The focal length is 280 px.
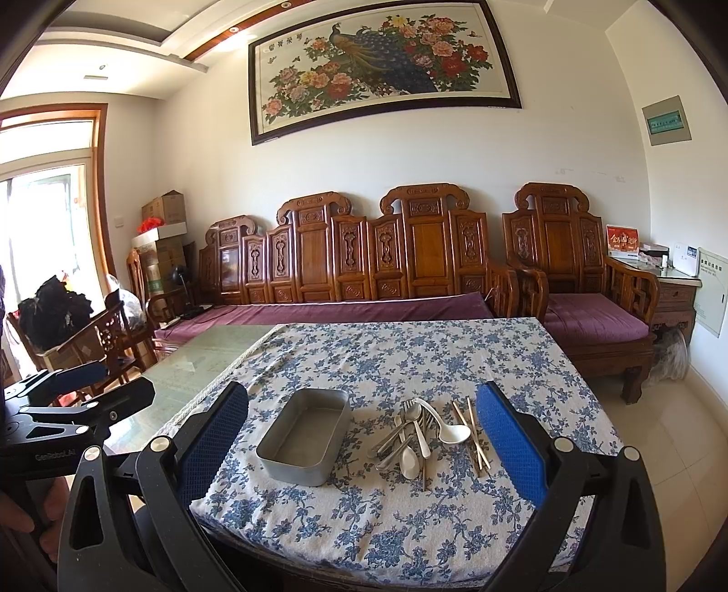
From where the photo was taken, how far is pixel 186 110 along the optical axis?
1681mm

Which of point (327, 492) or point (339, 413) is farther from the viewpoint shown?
point (339, 413)

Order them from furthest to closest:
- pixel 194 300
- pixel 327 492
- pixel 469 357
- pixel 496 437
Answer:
pixel 194 300, pixel 469 357, pixel 327 492, pixel 496 437

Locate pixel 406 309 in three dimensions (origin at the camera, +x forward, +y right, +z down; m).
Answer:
(1.394, 0.220, 0.012)

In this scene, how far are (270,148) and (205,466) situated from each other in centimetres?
205.5

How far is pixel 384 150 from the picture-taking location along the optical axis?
1512 mm

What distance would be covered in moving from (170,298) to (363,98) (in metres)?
1.907

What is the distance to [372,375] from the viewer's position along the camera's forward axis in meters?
0.695

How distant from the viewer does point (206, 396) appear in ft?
2.127

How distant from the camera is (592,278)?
4.130ft

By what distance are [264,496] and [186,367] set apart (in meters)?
0.647

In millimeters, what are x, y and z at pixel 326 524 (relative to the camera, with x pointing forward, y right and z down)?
(312, -52, 312)

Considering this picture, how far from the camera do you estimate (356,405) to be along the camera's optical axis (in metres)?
0.586

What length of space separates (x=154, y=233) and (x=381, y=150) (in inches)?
68.33

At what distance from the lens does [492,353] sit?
0.707m

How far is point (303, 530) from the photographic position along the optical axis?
303 mm

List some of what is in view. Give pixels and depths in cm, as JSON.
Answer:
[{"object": "peacock painting", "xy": [382, 68], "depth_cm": 129.3}, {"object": "carved wooden sofa", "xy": [364, 255], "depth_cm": 165.4}, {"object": "white ceramic spoon", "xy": [455, 433], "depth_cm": 45.6}]

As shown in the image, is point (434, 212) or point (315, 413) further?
point (434, 212)
